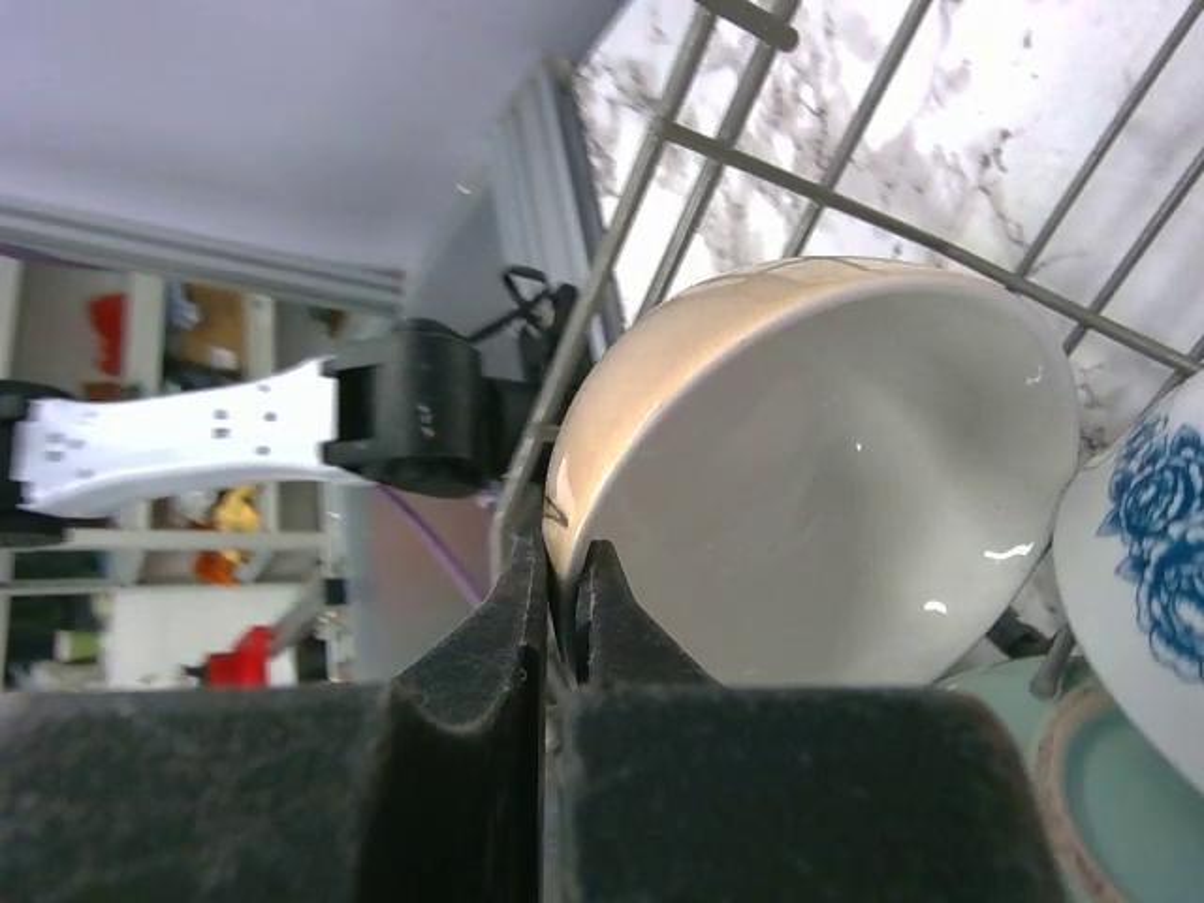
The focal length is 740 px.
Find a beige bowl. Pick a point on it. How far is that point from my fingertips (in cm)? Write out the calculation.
Where the fingertips would meet: pixel (578, 554), depth ≈ 14.9 cm
Beige bowl: pixel (807, 473), depth ≈ 17.8 cm
Ahead = object depth − fingertip depth = 17.8 − 14.9 = 2.9 cm
Right of the fingertips ≈ 5.4 cm
Down from the fingertips ≈ -1.6 cm
Distance = √(ahead² + right² + down²) = √(2.9² + 5.4² + (-1.6)²) = 6.3 cm
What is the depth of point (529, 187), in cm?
55.3
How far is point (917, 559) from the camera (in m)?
0.181
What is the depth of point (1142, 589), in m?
0.118
